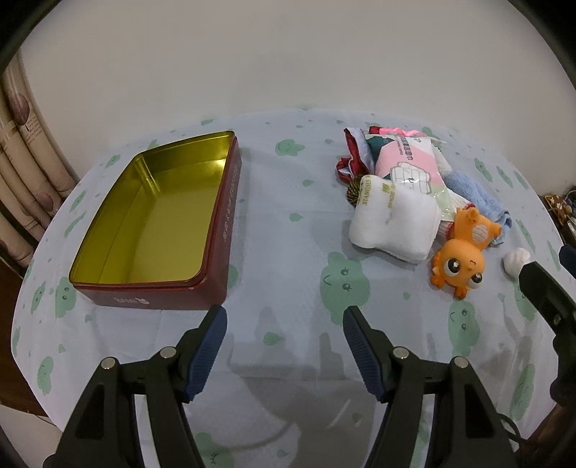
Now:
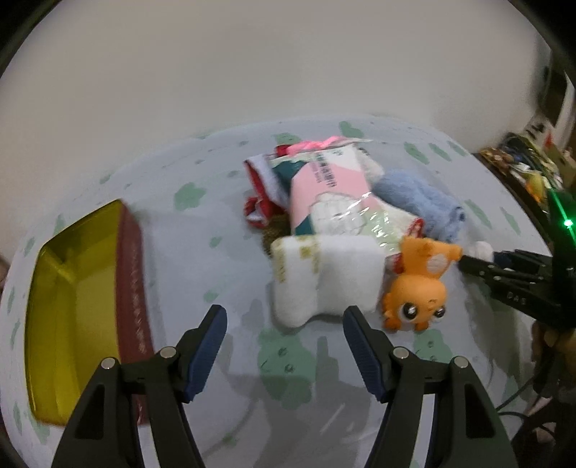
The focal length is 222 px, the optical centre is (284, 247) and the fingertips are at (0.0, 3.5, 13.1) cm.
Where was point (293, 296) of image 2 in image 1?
[369, 218]
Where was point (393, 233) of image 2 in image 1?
[450, 208]
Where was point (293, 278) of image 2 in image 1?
[373, 204]
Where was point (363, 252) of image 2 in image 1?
[426, 205]
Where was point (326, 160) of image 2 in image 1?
[408, 142]
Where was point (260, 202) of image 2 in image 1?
[351, 161]
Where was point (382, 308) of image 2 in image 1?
[432, 264]
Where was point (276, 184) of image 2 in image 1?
[366, 151]
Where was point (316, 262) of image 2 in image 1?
[391, 198]
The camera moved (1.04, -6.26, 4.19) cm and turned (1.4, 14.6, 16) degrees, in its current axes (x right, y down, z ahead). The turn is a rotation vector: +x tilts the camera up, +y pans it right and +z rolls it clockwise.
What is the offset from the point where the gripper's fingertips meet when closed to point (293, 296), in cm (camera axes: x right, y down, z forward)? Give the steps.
Match in image 1: (369, 218)
Lens distortion: small
With the camera's turn undone = (369, 218) rotated by (-1.4, -14.6, -16) degrees = (300, 212)
Shift in y = 212 - 296 = -84 px
Pixels from centre = 212 - 247 = -35 px
Depth = (focal length * move down - pixels from centre * move ahead) / shift = (222 * (-6.26) - (-35) * 4.19) / (-84) = (-1389.72 - (-146.65)) / (-84) = -1243.07 / (-84) = 14.8 cm
Right of the camera = (x - centre x) * depth / focal length = (293 - 284) * 14.8 / 222 = 0.6 cm
Down from the camera = (y - centre y) * depth / focal length = (296 - 247) * 14.8 / 222 = 3.3 cm
Offset = (right, down, depth) - fingertips = (0.6, 3.3, 14.8) - (0.0, 3.5, 13.1) = (0.6, -0.2, 1.7) cm
Is that point where the fingertips would close? no
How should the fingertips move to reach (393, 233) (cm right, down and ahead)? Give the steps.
Match in image 1: (450, 208)
Lens distortion: too large to triangulate
Estimated depth: about 16.8 cm
Right of the camera: about 9.1 cm
Down from the camera: about -1.1 cm
Offset = (right, down, depth) - fingertips = (9.1, -1.1, 16.8) - (0.0, 3.5, 13.1) = (9.1, -4.6, 3.7) cm
Is that point where the fingertips would close? no
